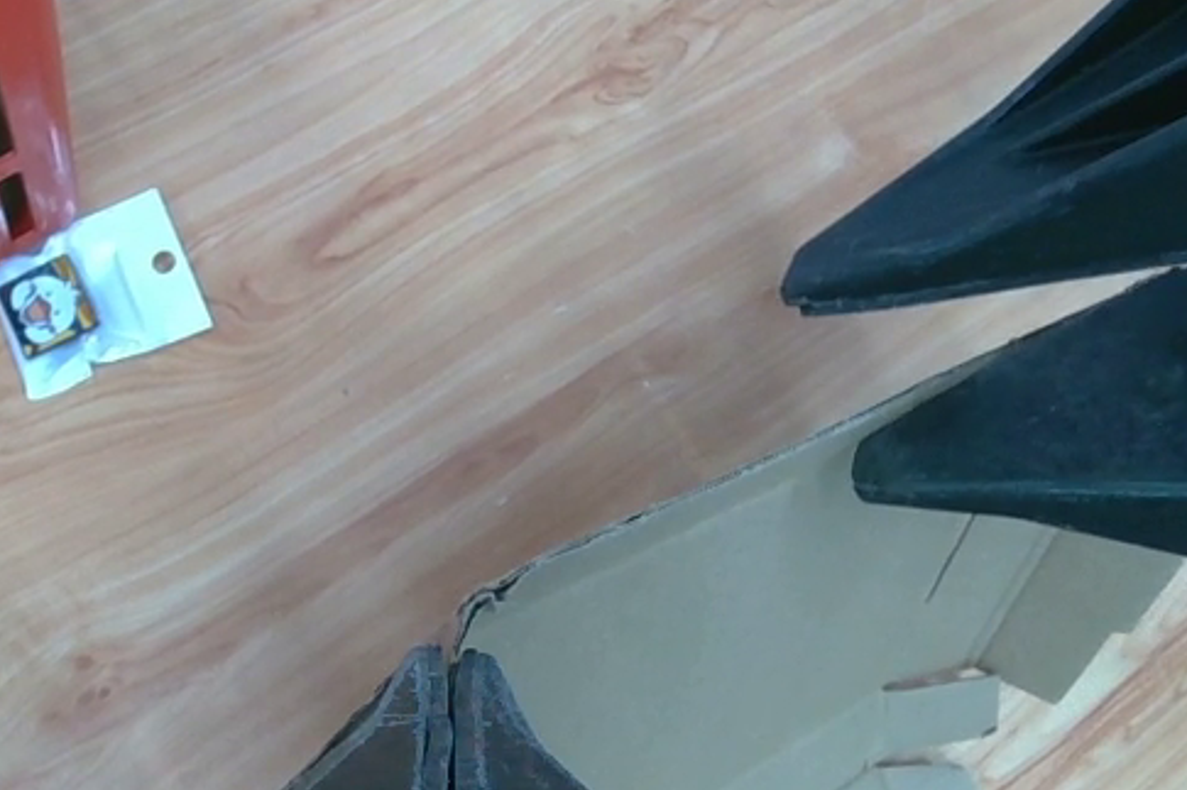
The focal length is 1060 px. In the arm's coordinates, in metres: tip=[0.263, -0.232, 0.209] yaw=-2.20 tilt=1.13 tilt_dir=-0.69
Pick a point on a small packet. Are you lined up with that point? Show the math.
Small packet: at (94, 297)
Going straight down, the gripper lands at: (377, 747)
Error right in the image ≈ -0.098 m
Error up in the image ≈ 0.144 m
Image right, in the arm's axes = (cos(yaw), sin(yaw)) = (cos(-2.20), sin(-2.20)) = (-0.589, -0.808)
Image up, in the arm's axes = (-sin(yaw), cos(yaw)) = (0.808, -0.589)
Move = error right × image right + error up × image up = -0.098 × (-0.589, -0.808) + 0.144 × (0.808, -0.589) = (0.174, -0.006) m
Target = tip + move = (0.263, -0.232) + (0.174, -0.006) = (0.437, -0.238) m
Distance to move = √(0.174² + (-0.006)²) = 0.174 m
Lined up (within 0.02 m)? 0.174 ≥ 0.02, so no
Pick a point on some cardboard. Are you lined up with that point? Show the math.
Cardboard: at (769, 639)
Going straight down, the gripper lands at: (377, 747)
Error right in the image ≈ 0.077 m
Error up in the image ≈ 0.018 m
Image right, in the arm's axes = (cos(yaw), sin(yaw)) = (cos(-2.20), sin(-2.20)) = (-0.589, -0.808)
Image up, in the arm's axes = (-sin(yaw), cos(yaw)) = (0.808, -0.589)
Move = error right × image right + error up × image up = 0.077 × (-0.589, -0.808) + 0.018 × (0.808, -0.589) = (-0.031, -0.073) m
Target = tip + move = (0.263, -0.232) + (-0.031, -0.073) = (0.232, -0.305) m
Distance to move = √((-0.031)² + (-0.073)²) = 0.079 m
Lined up (within 0.02 m)? 0.079 ≥ 0.02, so no
